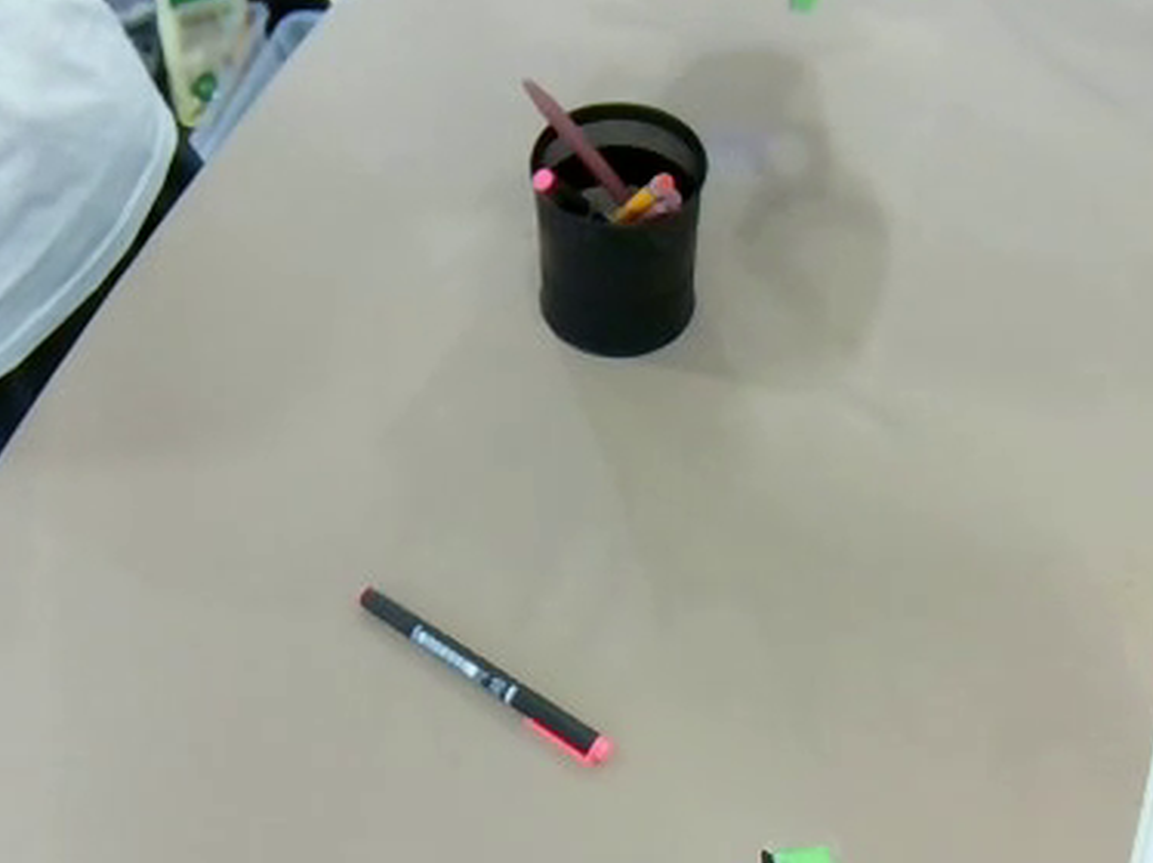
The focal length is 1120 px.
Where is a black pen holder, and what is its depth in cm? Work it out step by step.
Location: (615, 294)
Endpoints: (541, 231), (695, 231)
Apparent span = 695 - 541 = 154 px
True span ≈ 7.2 cm
Distance = focal length × true span / apparent span = 1120 × 7.2 / 154 = 52.4 cm
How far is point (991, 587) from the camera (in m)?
0.483
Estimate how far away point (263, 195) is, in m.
0.644
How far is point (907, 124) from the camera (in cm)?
61.1
